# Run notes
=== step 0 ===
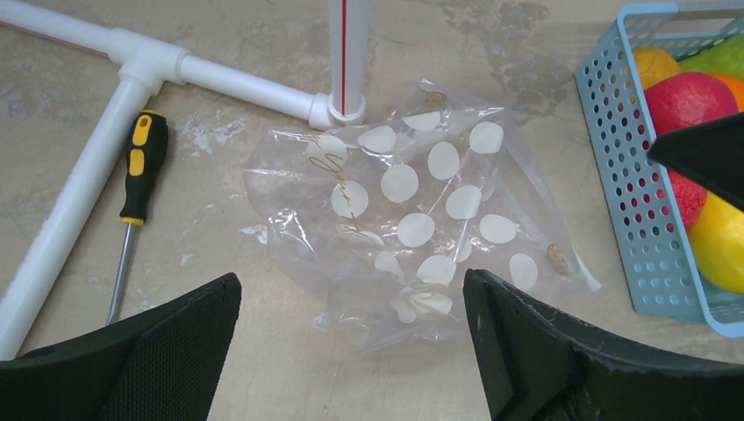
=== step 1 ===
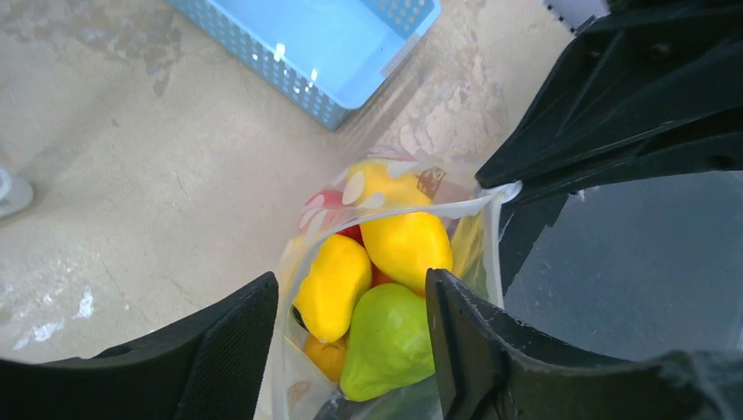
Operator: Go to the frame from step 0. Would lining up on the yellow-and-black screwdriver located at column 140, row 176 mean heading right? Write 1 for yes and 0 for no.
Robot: 0
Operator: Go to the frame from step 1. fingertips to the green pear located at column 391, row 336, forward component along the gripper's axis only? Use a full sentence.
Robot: Only counting the approach direction, the green pear located at column 391, row 336 is forward of the fingertip plane by 1.9cm.
